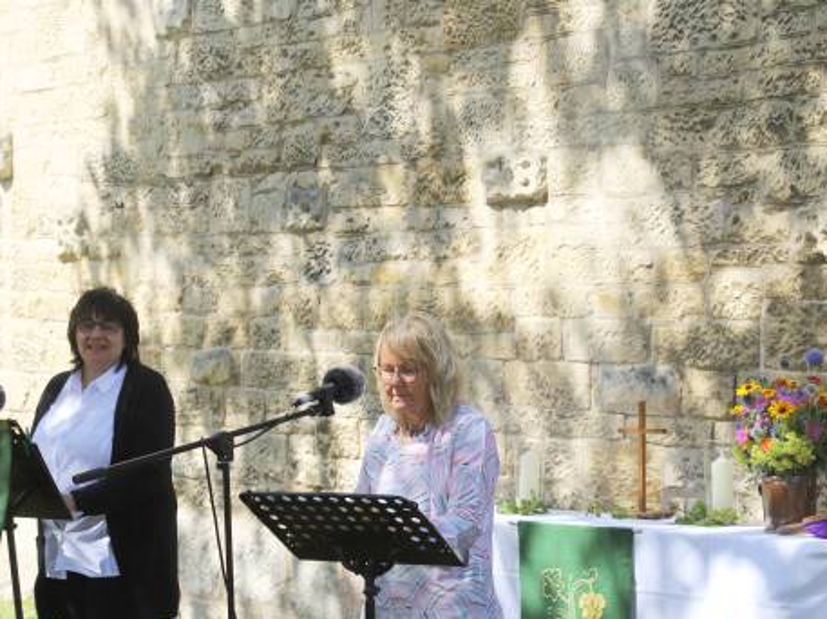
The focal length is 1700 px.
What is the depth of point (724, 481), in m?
6.75
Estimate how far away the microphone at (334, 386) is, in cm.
472.7
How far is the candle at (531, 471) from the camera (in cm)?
737.5
